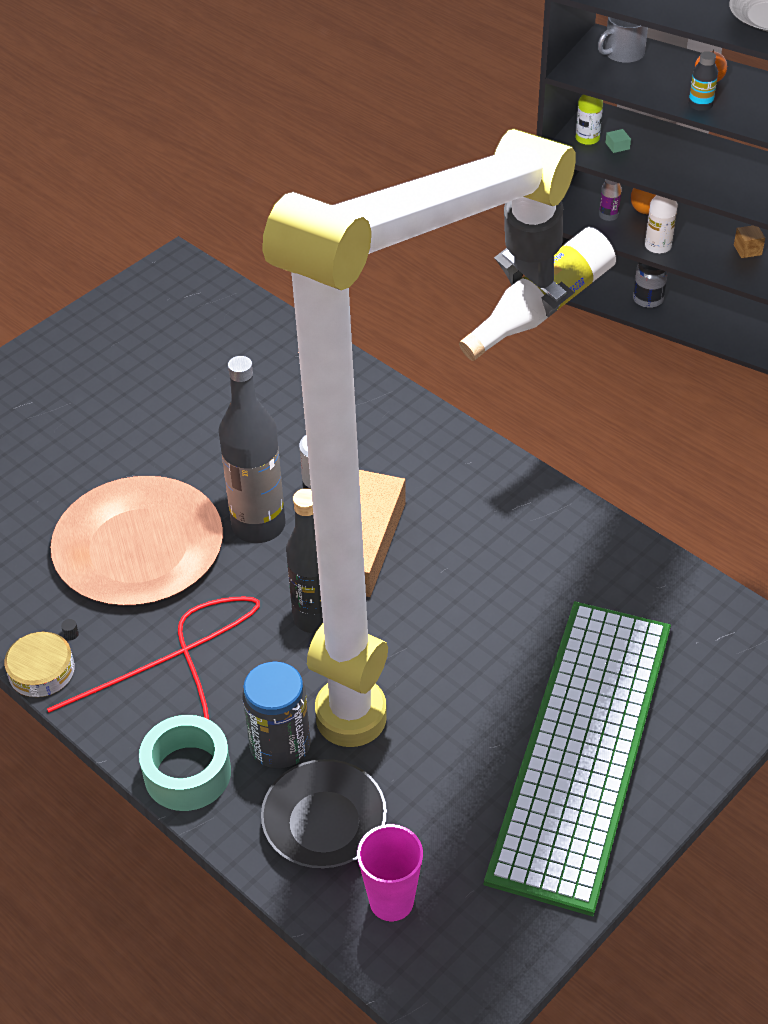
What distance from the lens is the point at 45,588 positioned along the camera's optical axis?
2.12 meters

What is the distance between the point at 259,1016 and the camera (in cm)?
245.5

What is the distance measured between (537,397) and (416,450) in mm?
1143

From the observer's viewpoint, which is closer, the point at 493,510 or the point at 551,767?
the point at 551,767

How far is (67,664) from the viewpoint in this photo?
199.9 cm

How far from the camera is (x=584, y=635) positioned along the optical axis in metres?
2.04

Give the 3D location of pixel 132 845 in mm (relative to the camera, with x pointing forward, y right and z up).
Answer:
(2664, -428, -567)

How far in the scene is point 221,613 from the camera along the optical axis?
209.1 centimetres

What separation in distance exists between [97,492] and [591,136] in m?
1.61

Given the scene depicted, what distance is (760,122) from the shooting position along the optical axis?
10.106 ft

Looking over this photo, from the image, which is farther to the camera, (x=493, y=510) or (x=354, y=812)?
(x=493, y=510)

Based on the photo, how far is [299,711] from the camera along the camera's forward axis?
6.090 ft

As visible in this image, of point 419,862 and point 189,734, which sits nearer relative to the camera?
point 419,862

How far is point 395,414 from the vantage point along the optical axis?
92.12 inches

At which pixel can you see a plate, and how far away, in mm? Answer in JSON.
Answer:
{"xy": [321, 812], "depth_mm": 1878}

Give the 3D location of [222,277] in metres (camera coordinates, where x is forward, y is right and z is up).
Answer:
(2.563, -0.264, 0.384)

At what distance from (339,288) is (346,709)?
680 mm
